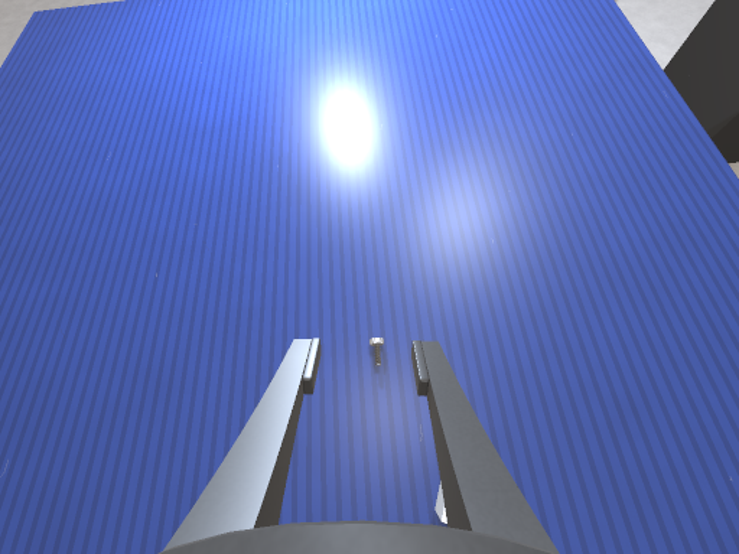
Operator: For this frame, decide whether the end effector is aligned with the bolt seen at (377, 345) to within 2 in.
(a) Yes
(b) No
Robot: (b)
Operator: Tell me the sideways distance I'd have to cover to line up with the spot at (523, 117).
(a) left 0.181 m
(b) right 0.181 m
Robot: (b)
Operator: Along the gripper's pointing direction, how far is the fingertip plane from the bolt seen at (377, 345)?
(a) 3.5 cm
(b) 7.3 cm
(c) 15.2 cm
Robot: (c)
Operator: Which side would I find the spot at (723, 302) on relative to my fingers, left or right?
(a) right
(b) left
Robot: (a)
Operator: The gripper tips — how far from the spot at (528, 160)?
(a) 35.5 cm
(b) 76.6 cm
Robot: (a)
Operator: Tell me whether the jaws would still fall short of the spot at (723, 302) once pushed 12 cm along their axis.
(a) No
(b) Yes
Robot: (b)
